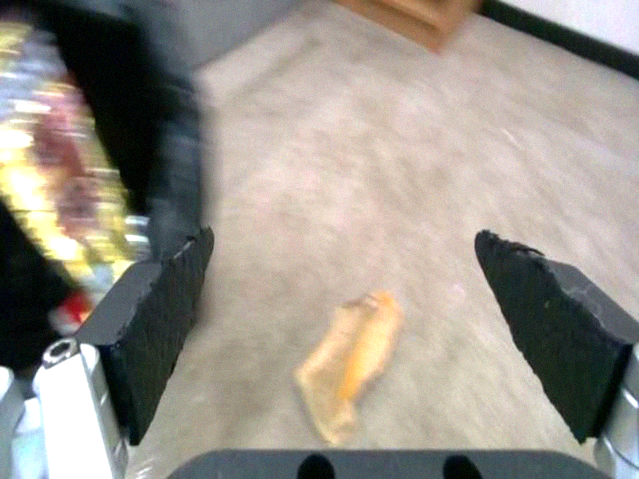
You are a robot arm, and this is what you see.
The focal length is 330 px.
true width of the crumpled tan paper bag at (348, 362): 8.6 cm.
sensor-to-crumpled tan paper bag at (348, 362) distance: 44.8 cm.
